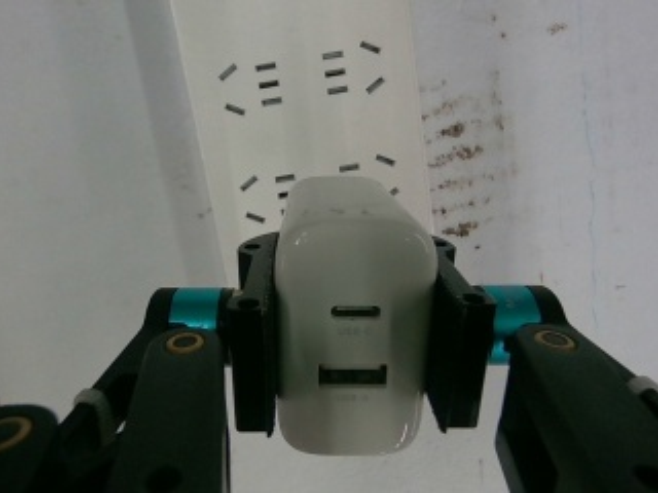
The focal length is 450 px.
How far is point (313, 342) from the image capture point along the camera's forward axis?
0.086 m

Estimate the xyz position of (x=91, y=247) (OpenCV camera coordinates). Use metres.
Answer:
(-0.112, 0.001, 0.202)

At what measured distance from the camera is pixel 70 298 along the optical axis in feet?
0.675

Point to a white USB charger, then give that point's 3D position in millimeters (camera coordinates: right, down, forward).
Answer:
(356, 309), at (5, 12, 85)

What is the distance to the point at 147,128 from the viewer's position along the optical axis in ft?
0.633

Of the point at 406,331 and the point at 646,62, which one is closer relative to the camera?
the point at 406,331

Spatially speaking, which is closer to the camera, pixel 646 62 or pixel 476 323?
pixel 476 323

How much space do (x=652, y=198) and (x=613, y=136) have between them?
0.118 ft

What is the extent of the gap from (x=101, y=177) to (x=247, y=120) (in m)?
0.079

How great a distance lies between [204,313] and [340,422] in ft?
0.118

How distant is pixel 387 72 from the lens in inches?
6.69

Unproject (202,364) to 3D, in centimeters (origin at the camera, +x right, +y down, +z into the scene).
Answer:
(-1.9, 1.7, 6.5)

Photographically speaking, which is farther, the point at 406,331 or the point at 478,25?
the point at 478,25

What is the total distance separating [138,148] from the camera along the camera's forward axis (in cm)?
19.4

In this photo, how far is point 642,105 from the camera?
0.210 meters

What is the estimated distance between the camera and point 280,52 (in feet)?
0.542

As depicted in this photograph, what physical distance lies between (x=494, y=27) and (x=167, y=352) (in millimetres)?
196

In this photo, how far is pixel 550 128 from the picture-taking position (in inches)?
8.20
